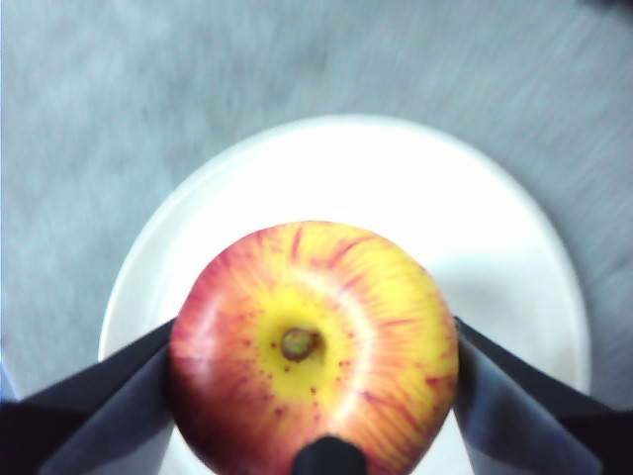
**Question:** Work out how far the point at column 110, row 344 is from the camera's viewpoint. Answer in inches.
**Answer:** 8.8 inches

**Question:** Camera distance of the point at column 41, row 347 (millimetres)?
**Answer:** 243 millimetres

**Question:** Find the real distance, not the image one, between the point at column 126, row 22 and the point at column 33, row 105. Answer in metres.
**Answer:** 0.090 metres

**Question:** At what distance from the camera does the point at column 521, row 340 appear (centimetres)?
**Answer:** 18.5 centimetres

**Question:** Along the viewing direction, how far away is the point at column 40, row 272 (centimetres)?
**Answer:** 26.2 centimetres

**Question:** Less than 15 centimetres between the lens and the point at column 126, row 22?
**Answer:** no

